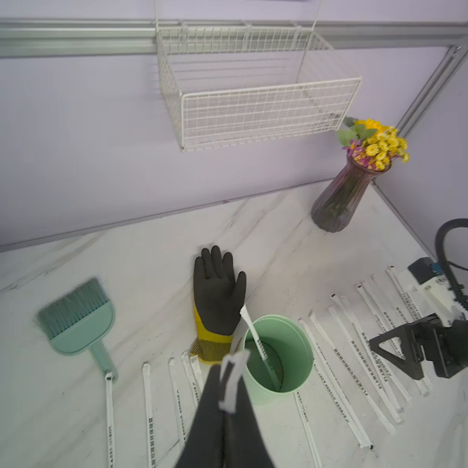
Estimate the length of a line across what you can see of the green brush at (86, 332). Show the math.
Actual size ≈ 18.9 cm
Opposite edges: (64, 295), (115, 381)
Size in pixels = √((115 - 64)² + (381 - 295)²) = 100 px
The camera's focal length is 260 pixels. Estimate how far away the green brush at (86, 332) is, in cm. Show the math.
Distance from the camera = focal length · actual size / size in pixels = 260 · 18.9 / 100 = 49.1 cm
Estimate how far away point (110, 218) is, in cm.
65.3
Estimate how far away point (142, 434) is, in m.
0.434
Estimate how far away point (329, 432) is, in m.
0.467
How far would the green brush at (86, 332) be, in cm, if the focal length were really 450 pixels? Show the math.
Distance from the camera = focal length · actual size / size in pixels = 450 · 18.9 / 100 = 85.0 cm
